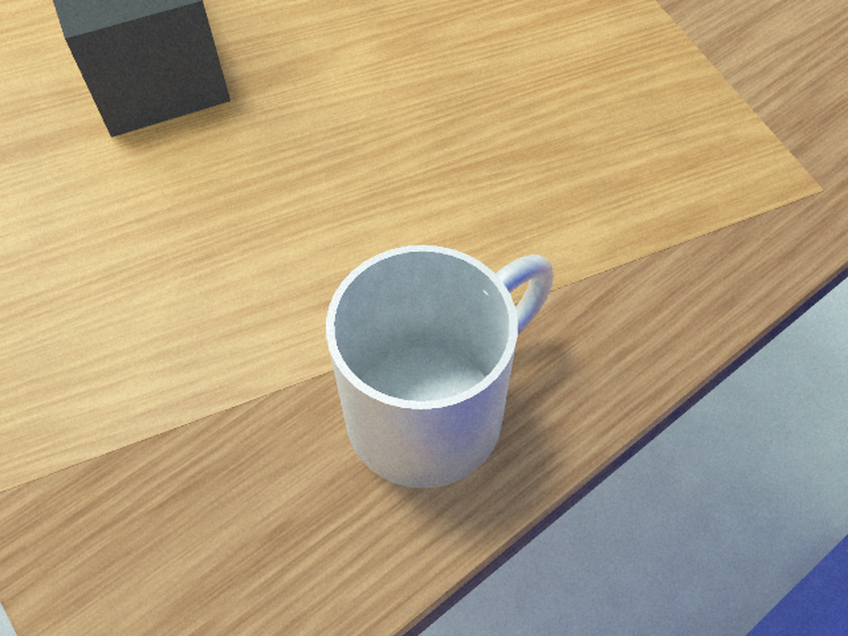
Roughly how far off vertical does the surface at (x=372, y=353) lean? Approximately 0 degrees
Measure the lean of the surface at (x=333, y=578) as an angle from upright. Approximately 90 degrees
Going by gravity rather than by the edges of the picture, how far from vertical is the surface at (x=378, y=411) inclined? Approximately 0 degrees
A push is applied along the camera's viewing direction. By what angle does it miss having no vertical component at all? Approximately 58 degrees
